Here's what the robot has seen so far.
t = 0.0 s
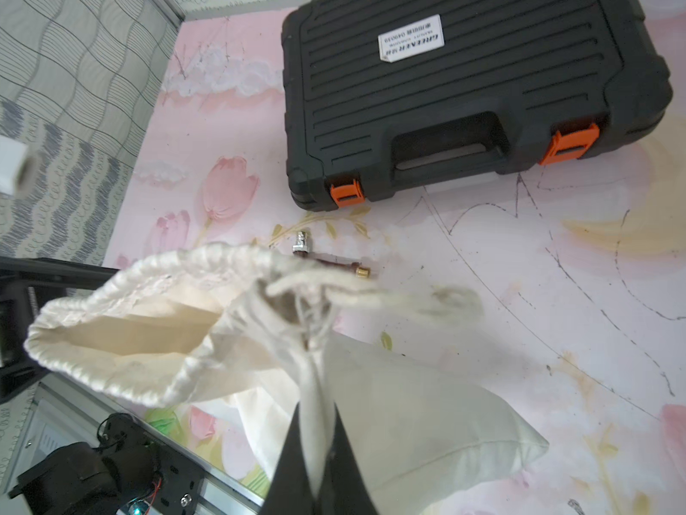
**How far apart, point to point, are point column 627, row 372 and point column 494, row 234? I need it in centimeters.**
16.5 cm

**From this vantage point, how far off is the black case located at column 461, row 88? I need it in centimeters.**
31.6 cm

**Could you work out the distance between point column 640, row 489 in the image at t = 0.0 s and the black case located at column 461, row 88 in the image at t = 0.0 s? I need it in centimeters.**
38.5 cm

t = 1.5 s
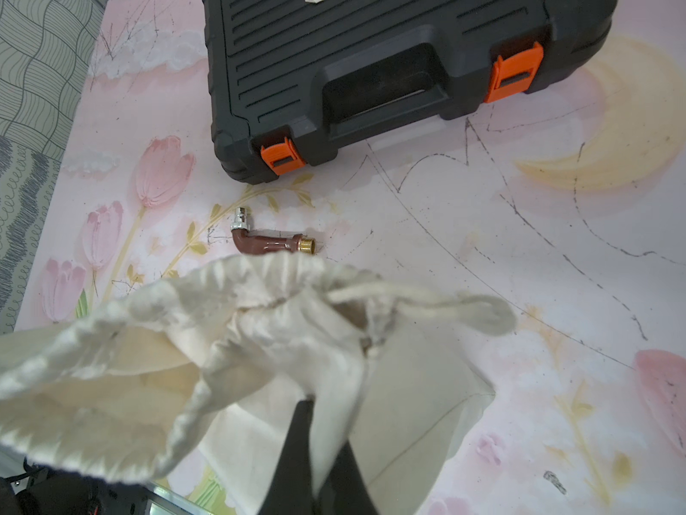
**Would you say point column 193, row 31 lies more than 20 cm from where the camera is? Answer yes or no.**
Yes

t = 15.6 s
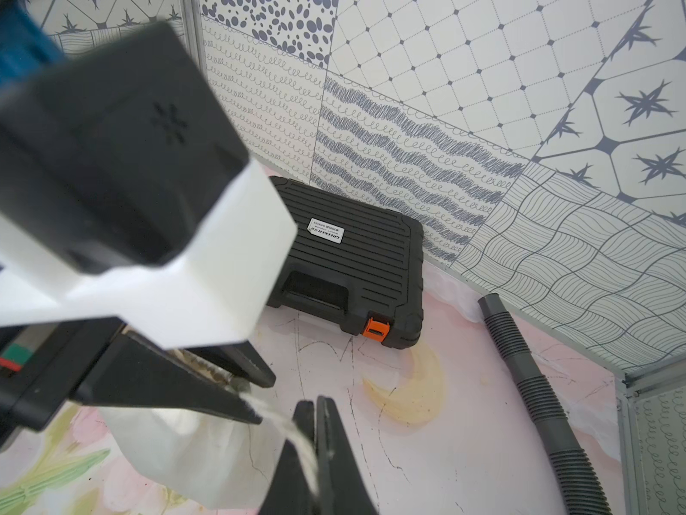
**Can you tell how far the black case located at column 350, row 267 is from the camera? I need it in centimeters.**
52.7 cm

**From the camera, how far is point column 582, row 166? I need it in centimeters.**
48.9 cm

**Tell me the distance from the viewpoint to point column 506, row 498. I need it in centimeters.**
43.8 cm

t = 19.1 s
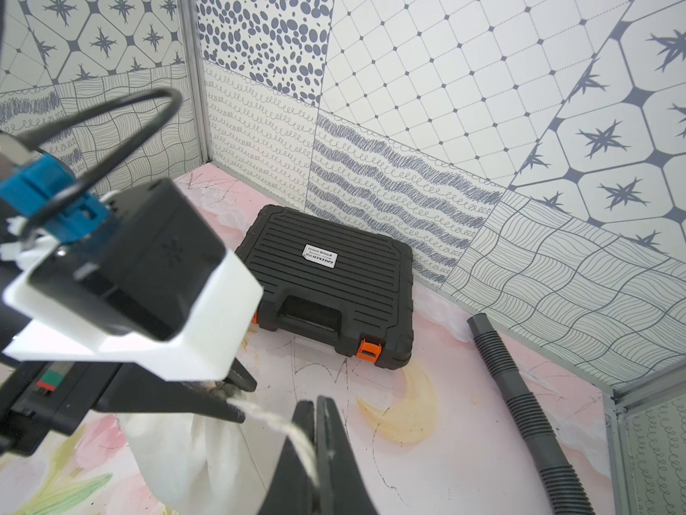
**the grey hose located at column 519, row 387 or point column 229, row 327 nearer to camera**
Point column 229, row 327

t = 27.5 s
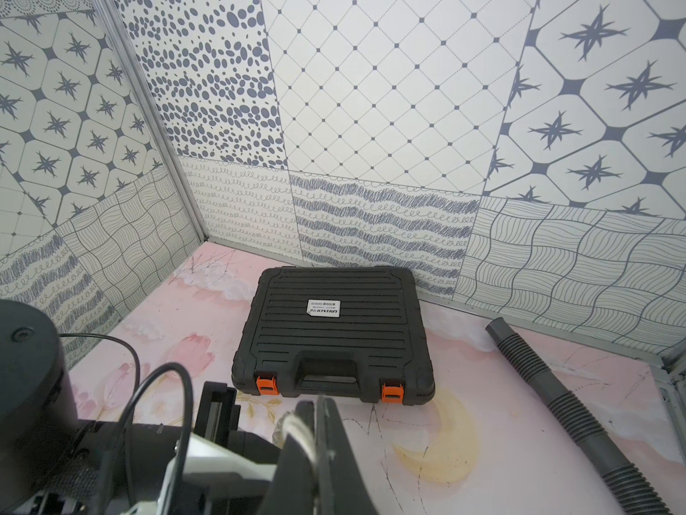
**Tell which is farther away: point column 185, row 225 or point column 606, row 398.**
Point column 185, row 225

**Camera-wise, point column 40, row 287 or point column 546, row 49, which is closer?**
Point column 546, row 49

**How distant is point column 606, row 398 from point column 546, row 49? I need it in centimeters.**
54.3 cm

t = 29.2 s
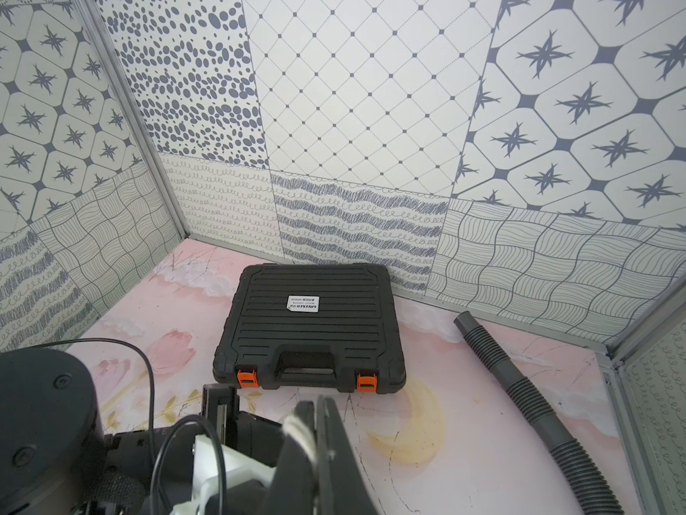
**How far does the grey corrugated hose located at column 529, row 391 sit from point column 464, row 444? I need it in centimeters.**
14.6 cm

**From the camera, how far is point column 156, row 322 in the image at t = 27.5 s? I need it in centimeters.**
69.4 cm

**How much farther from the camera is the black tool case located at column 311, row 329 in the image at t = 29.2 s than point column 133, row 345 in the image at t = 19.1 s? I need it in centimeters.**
51.9 cm

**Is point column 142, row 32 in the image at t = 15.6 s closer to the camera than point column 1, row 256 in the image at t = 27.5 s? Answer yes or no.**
Yes

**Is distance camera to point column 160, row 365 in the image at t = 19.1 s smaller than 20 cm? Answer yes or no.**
Yes

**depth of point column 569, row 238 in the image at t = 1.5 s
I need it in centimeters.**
28.4 cm

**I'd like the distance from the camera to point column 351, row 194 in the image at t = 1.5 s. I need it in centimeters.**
33.5 cm

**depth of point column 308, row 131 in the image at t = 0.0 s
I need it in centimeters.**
35.3 cm

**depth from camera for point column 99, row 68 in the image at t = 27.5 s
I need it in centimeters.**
59.1 cm

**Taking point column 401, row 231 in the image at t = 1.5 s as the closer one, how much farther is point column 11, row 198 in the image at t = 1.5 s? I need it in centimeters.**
13.0 cm

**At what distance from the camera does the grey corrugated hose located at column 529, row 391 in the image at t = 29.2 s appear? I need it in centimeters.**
55.3 cm

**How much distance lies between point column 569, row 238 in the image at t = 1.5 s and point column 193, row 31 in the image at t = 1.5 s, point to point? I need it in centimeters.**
57.8 cm

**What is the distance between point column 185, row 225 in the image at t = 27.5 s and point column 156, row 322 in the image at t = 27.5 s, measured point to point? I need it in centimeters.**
33.8 cm

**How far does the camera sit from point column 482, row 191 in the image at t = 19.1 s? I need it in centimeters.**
57.7 cm

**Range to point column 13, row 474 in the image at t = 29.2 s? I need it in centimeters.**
9.6 cm

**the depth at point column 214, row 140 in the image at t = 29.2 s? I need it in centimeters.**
68.8 cm

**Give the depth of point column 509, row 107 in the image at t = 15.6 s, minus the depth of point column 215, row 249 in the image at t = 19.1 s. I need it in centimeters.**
41.0 cm

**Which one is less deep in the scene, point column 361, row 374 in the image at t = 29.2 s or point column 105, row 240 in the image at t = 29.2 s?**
Point column 361, row 374 in the image at t = 29.2 s

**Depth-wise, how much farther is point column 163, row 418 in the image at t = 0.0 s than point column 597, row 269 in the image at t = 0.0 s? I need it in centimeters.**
9.3 cm

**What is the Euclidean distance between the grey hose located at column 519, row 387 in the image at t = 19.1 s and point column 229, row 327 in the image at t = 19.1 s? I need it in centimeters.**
61.0 cm

